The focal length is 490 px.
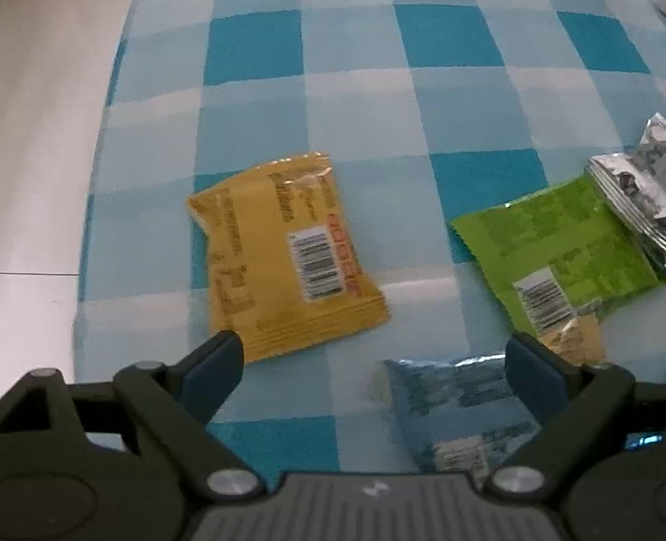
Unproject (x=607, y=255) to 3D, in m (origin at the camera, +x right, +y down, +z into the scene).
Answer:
(0.118, -0.004, 0.186)

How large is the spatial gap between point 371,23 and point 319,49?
0.037 meters

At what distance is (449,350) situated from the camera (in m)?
0.186

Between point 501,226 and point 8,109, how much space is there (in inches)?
29.28

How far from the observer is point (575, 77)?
24.1 centimetres

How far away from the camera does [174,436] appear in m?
0.074

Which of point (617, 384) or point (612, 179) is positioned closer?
point (617, 384)

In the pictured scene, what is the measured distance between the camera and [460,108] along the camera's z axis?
9.05 inches

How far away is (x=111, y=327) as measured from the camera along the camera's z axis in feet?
0.632

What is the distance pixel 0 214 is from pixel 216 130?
0.498 metres

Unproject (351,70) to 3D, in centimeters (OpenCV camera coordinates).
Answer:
(0.8, -10.4, 23.9)

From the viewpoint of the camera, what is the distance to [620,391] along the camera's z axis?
7.9cm

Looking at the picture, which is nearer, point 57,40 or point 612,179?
point 612,179

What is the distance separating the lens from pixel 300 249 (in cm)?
18.7

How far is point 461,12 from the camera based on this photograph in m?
0.259

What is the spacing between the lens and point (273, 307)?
0.182 meters

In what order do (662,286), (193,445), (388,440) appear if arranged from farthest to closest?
(662,286)
(388,440)
(193,445)

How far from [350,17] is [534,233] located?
0.165 meters

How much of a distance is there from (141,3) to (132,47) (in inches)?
1.76

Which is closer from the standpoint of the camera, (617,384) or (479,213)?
(617,384)

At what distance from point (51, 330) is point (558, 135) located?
531 millimetres

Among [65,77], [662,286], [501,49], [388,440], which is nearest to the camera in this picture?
[388,440]

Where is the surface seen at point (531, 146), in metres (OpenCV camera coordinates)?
(0.099, -0.061, 0.222)
